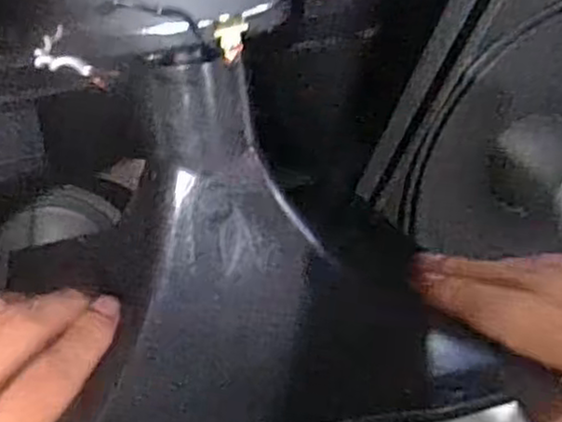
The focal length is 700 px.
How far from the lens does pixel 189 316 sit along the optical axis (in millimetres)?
252

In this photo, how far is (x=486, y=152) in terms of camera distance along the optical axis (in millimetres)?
667

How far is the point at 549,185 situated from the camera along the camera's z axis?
2.326ft

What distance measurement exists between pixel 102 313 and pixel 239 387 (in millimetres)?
57

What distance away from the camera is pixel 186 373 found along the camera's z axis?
0.805ft

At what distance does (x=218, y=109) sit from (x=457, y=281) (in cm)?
11.0

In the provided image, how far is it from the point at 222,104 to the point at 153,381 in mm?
103

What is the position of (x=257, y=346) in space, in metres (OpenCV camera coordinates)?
(-0.010, 0.047, 0.252)

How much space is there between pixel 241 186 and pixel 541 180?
50.8cm

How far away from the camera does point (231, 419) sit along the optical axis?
23.9 centimetres

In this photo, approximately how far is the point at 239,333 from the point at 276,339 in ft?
0.043

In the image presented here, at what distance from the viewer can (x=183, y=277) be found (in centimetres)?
25.6

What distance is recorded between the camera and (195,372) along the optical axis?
0.246 m

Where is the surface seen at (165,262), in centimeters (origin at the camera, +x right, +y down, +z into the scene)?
(-4.4, 1.9, 26.0)

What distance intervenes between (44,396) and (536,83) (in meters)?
0.541

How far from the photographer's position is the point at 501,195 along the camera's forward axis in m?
0.701

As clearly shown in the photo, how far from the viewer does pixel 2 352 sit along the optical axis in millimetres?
224

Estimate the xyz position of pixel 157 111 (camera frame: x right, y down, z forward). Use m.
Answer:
(-0.047, -0.038, 0.258)
